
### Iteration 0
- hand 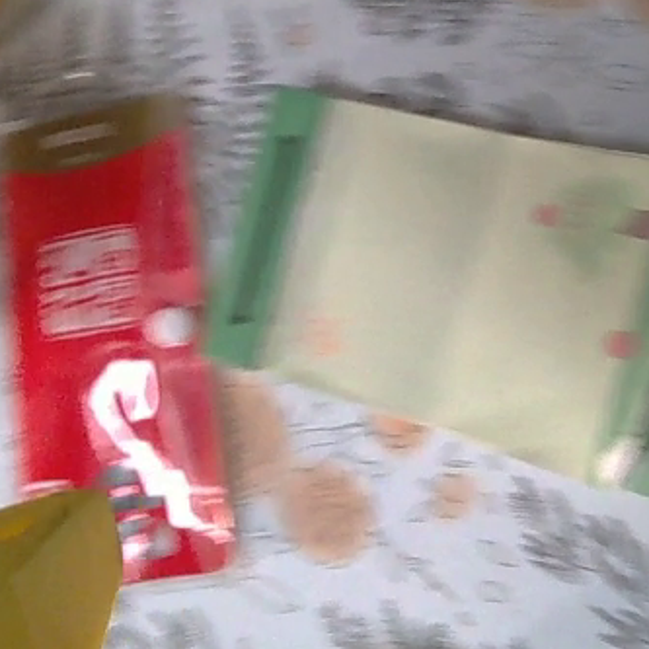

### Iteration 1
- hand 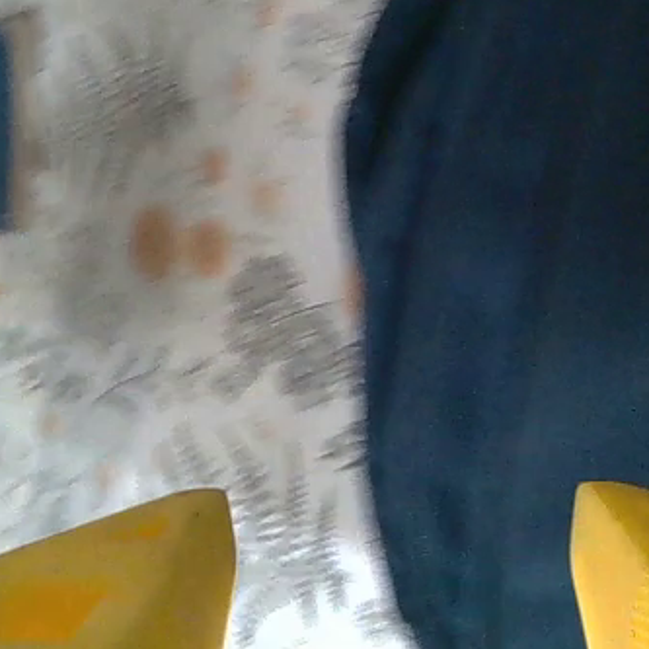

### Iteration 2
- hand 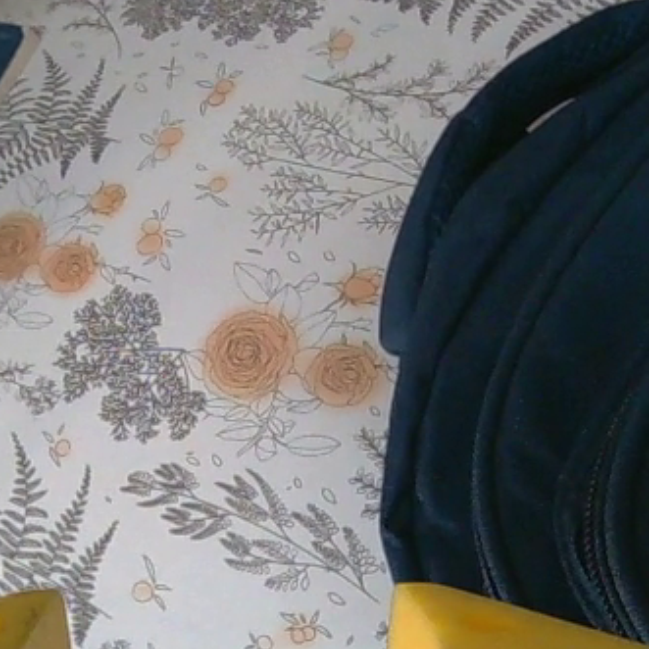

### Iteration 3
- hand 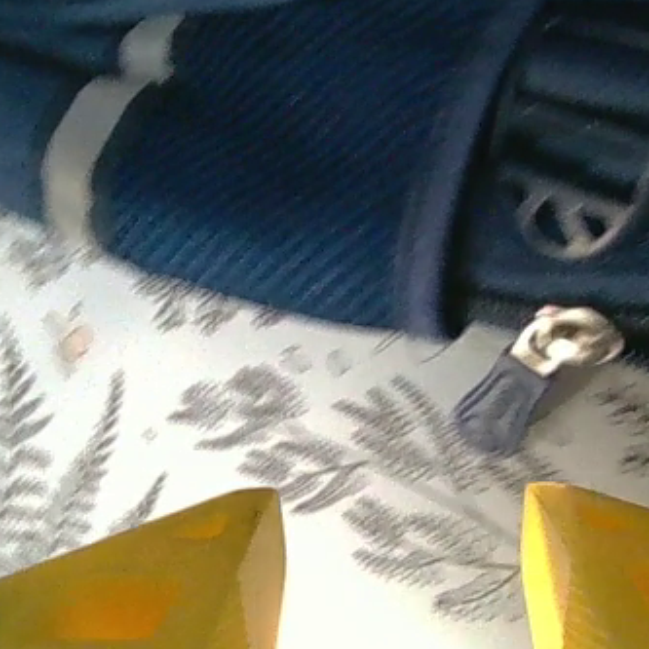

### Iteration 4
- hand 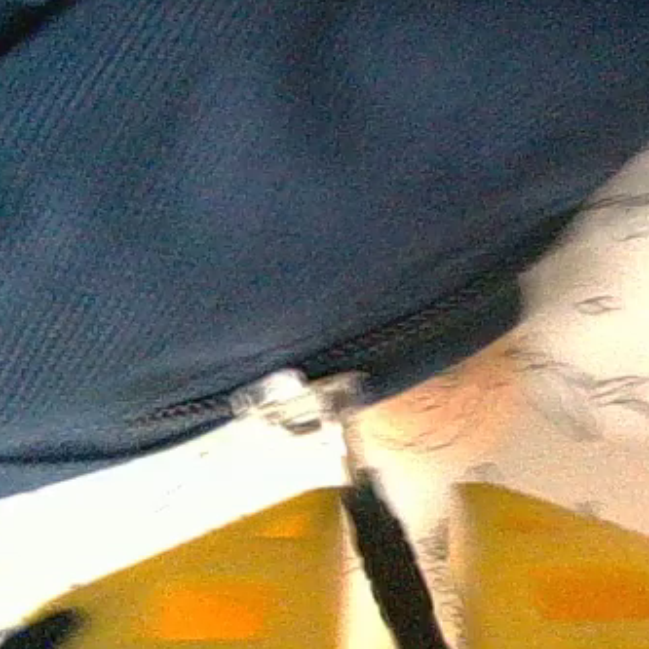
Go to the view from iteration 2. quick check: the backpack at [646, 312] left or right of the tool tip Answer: right
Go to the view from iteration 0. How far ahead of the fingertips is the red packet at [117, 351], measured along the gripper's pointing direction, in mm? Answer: roughly 146 mm
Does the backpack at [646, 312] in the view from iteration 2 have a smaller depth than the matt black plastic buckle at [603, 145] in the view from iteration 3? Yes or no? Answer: no
